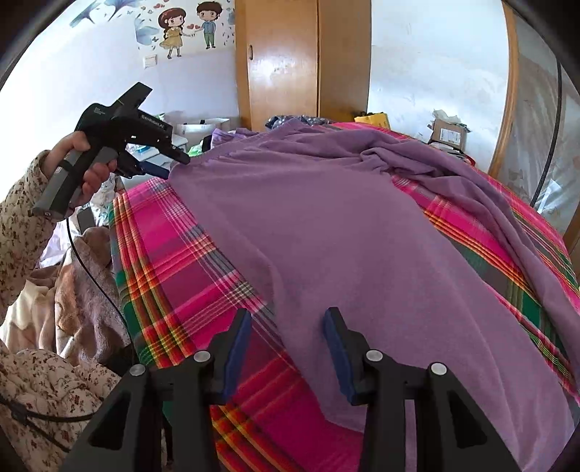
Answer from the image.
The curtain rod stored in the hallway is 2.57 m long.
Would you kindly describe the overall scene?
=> A person in a patterned sleeve is holding a gripper near a bed covered with fabric. Behind the bed are a wooden door or panel and a pale wall decorated with two cartoon figures. The jaws of another gripper are visible at the bottom of the view.
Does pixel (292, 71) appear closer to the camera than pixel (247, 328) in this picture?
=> Nope.
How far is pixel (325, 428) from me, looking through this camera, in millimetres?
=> 94
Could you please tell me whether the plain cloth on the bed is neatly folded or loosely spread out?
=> Loosely spread out
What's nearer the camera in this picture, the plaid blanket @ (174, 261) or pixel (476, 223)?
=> plaid blanket @ (174, 261)
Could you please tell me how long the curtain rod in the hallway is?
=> The curtain rod in the hallway is 2.57 m long.
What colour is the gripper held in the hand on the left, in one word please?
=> Black
